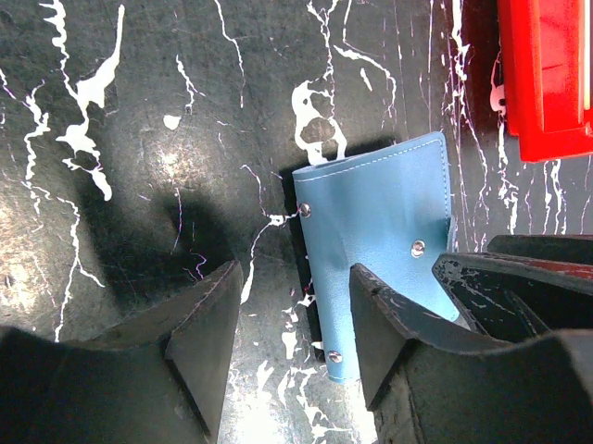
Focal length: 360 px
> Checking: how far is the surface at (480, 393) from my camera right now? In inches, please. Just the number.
1.9
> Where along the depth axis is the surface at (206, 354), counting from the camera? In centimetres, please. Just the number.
9.6
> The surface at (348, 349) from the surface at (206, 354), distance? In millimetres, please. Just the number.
91
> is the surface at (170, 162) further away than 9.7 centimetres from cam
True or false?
True.
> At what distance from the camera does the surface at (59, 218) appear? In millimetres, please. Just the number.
120
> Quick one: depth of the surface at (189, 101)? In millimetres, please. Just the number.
133
